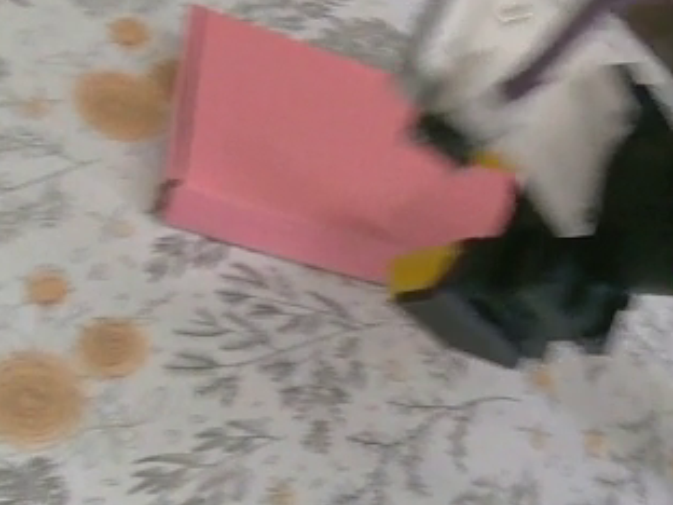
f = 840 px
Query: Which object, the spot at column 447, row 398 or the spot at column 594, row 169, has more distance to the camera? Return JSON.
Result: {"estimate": "spot at column 447, row 398"}
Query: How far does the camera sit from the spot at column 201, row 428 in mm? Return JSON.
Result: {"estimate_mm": 364}
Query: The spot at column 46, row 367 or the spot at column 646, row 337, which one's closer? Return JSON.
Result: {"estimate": "spot at column 46, row 367"}
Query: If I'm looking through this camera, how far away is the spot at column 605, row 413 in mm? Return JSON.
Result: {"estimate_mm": 468}
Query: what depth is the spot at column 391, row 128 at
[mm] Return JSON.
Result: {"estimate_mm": 485}
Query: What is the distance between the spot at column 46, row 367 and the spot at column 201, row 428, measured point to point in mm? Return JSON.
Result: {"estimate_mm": 69}
